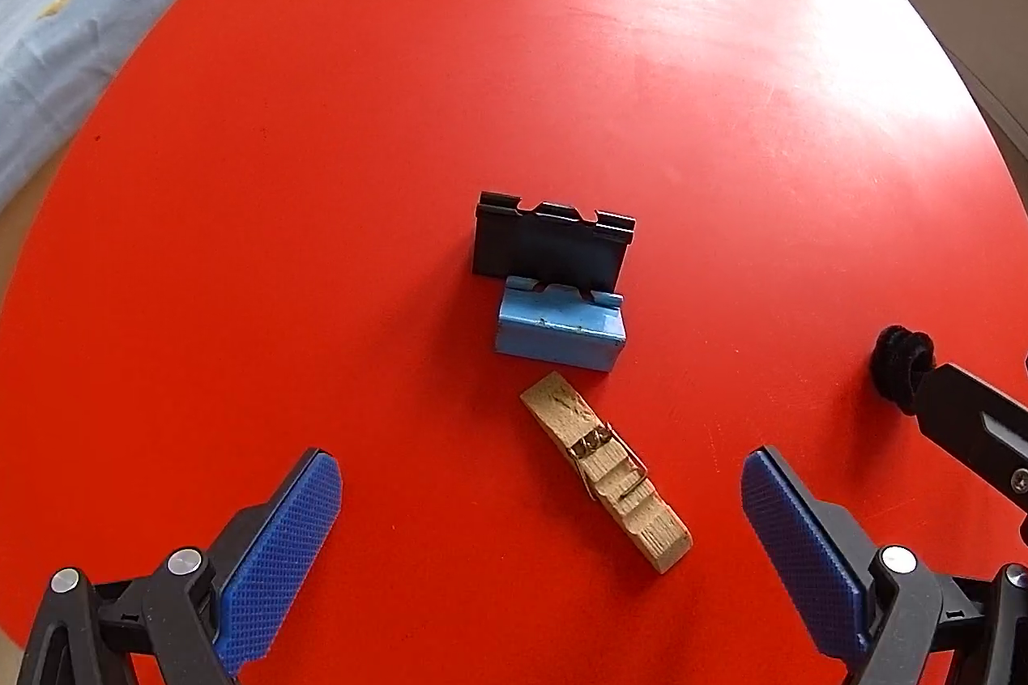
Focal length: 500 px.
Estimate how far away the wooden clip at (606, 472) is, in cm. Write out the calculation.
Actual size ≈ 1.5 cm
Opposite edges: (586, 488), (633, 453)
Size in the image = √((633 − 586)² + (488 − 453)²) = 59 px
Distance from the camera = focal length × actual size / size in the image = 500 × 1.5 / 59 = 12.7 cm
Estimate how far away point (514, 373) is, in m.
0.130
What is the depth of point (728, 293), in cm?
14.7
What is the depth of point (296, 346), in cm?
12.5
